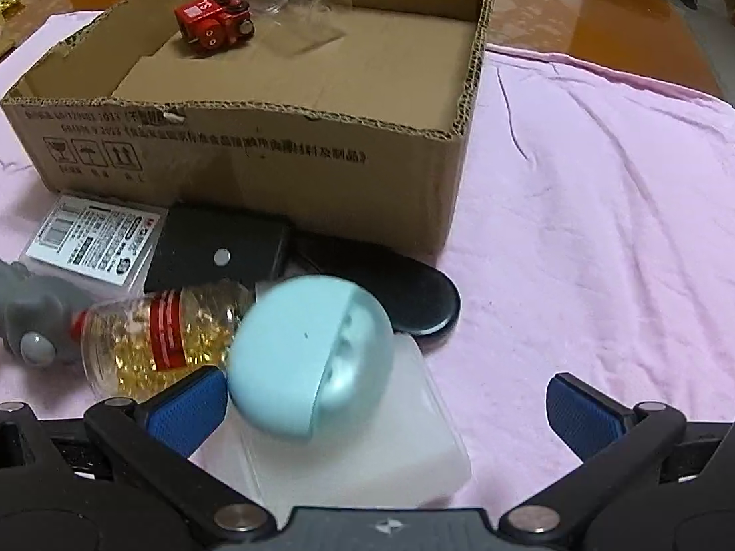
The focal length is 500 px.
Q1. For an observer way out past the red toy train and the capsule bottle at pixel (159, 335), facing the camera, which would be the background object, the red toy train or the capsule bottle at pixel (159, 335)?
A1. the capsule bottle

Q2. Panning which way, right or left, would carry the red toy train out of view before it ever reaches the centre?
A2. right

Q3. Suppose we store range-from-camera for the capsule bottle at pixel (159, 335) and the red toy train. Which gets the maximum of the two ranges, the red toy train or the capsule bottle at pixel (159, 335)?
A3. the red toy train

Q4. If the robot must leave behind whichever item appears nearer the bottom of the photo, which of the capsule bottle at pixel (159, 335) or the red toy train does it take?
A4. the red toy train

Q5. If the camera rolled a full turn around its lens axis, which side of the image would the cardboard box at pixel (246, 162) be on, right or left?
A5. left

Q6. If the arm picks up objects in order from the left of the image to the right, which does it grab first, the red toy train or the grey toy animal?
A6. the grey toy animal

